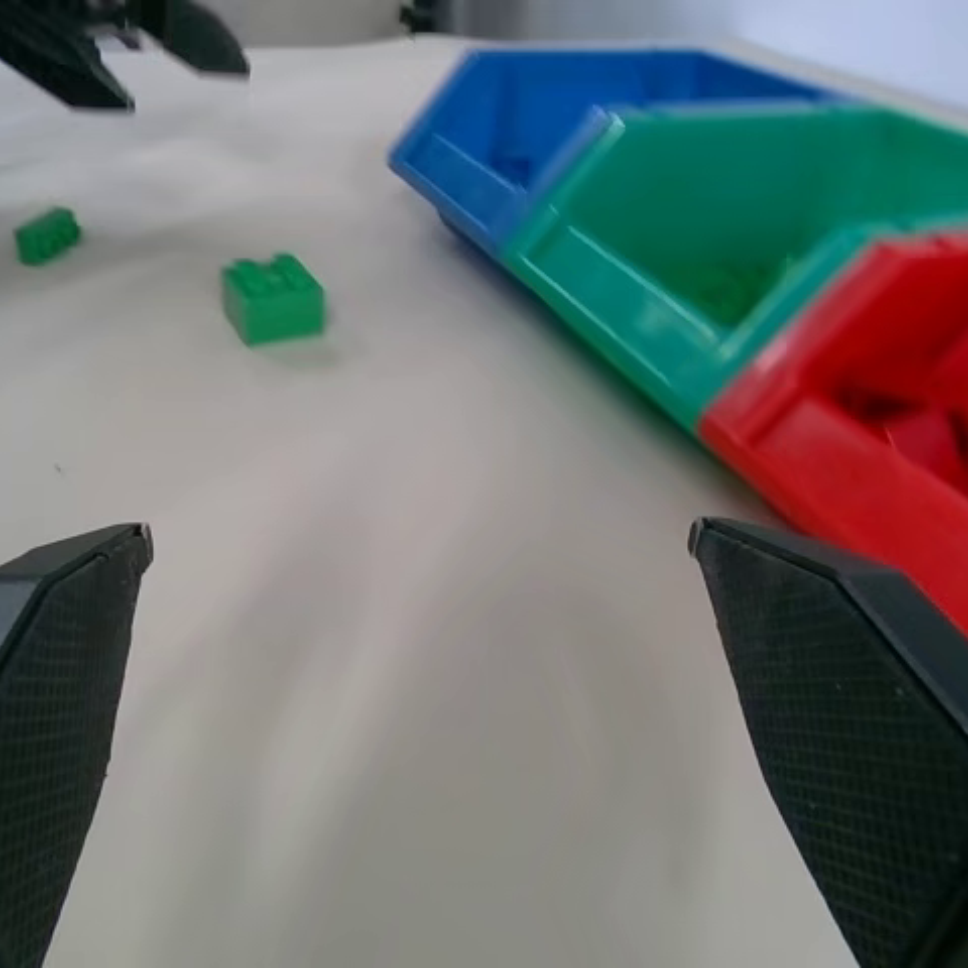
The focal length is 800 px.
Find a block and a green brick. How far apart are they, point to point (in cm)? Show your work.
Block: pixel (51, 232), depth ≈ 34.1 cm
Green brick: pixel (275, 301), depth ≈ 29.2 cm
Difference across the image ≈ 11.1 cm
Depth difference = 34.1 − 29.2 = 4.9 cm
Total distance = √(difference across the image² + depth difference²) = √(11.1² + 4.9²) = 12.1 cm
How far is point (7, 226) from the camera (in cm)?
36.8
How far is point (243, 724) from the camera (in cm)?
17.1
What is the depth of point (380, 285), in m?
0.342
